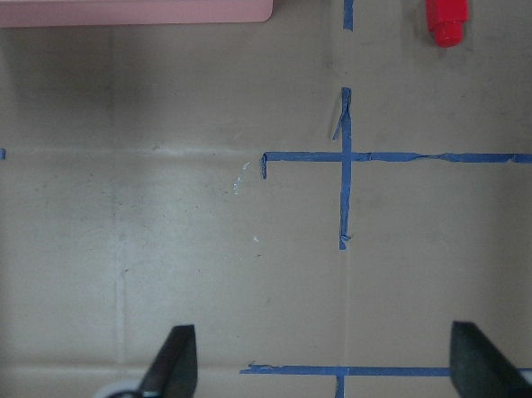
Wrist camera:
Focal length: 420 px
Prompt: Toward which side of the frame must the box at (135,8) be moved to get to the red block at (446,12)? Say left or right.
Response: right

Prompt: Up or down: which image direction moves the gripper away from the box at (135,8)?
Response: down

